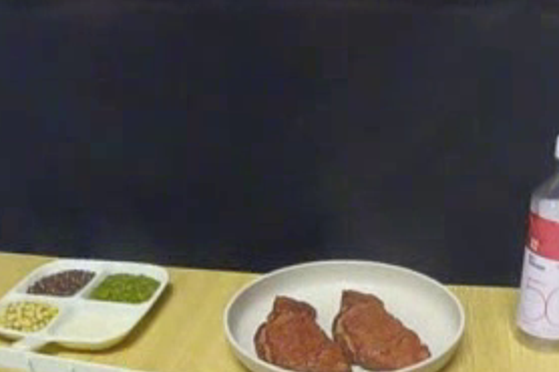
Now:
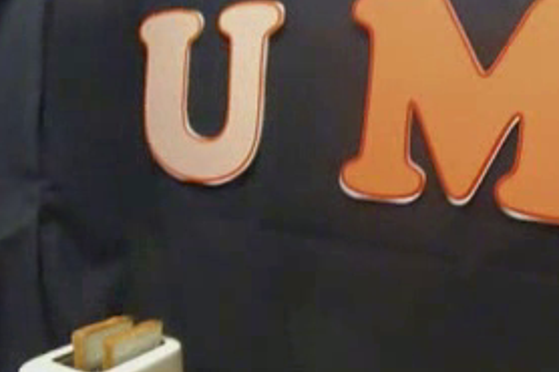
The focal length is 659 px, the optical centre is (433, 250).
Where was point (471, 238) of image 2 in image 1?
out of view
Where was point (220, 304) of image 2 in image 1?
out of view
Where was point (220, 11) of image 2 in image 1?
out of view
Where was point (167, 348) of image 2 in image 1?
out of view
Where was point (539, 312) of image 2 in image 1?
[306, 46]
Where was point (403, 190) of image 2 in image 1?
out of view
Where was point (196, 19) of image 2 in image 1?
out of view
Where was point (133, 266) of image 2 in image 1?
out of view
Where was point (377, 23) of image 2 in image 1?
out of view
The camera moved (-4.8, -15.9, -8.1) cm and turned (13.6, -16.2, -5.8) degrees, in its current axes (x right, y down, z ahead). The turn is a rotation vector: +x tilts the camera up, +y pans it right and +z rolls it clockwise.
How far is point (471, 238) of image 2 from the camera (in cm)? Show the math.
In image 1: out of view, so can't triangulate
Depth by eye ≈ 74.7 cm
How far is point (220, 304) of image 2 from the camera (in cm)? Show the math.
In image 1: out of view, so can't triangulate
Depth by eye ≈ 90.4 cm
